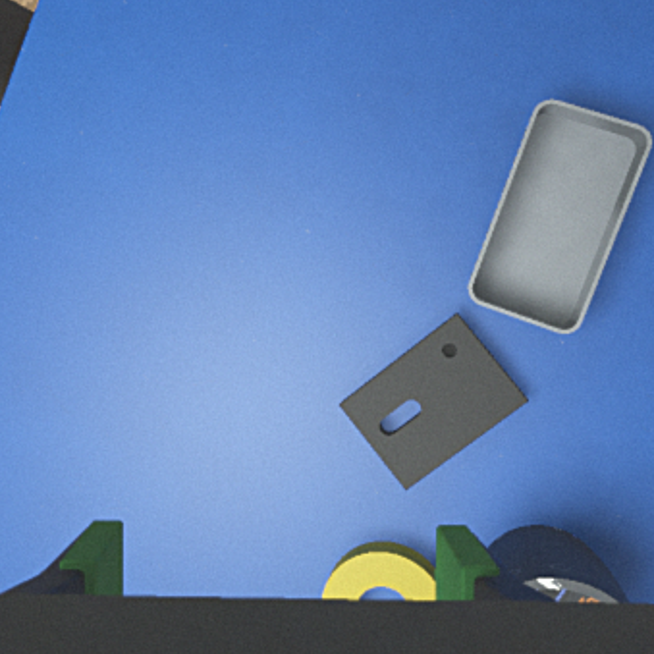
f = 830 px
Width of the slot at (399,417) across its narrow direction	1.0 centimeters
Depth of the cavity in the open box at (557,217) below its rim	3.0 centimeters
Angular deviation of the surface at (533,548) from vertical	3 deg
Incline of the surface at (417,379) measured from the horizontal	0 deg
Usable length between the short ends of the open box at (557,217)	10.7 centimeters
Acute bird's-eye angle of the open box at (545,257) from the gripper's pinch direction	71 deg
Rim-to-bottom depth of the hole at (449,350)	0.9 centimeters
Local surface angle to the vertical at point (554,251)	90 deg
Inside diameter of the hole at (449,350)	0.8 centimeters
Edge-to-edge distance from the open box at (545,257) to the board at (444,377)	1.2 centimeters
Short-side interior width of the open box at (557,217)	5.6 centimeters
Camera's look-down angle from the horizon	79 deg
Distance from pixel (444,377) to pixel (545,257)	8.5 centimeters
